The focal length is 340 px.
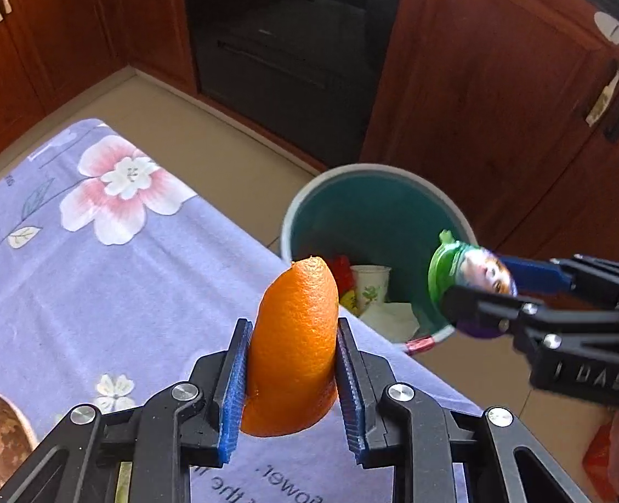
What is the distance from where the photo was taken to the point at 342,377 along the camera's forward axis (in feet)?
0.307

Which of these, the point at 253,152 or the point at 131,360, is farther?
the point at 253,152

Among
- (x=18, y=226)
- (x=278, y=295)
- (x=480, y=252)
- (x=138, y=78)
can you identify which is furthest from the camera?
(x=138, y=78)

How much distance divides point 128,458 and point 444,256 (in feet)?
0.549

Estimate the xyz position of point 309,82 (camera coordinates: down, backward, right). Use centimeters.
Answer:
(-37.4, -68.1, 0.4)

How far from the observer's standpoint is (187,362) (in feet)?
0.756

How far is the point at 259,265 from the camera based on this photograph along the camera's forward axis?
0.277 m

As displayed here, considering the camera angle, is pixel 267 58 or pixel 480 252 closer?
pixel 480 252

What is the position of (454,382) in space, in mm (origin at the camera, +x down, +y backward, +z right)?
(314, -716, 352)

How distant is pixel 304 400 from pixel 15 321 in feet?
0.981

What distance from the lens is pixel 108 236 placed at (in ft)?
0.906

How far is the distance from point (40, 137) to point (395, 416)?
149.0 centimetres

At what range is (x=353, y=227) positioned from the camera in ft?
1.660

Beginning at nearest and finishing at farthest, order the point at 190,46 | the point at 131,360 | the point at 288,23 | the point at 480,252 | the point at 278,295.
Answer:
the point at 278,295
the point at 480,252
the point at 131,360
the point at 288,23
the point at 190,46

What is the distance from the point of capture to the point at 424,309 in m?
0.498

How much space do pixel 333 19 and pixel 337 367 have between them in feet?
2.051

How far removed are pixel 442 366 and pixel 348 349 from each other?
0.747 m

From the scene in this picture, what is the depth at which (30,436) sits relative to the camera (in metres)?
0.165

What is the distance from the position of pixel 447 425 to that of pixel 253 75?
0.881m

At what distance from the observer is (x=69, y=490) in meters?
0.038

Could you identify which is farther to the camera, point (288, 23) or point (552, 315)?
point (288, 23)

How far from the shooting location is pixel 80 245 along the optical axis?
26.8 cm

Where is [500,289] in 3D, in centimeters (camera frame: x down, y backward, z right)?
(2.0, -15.6, 10.1)
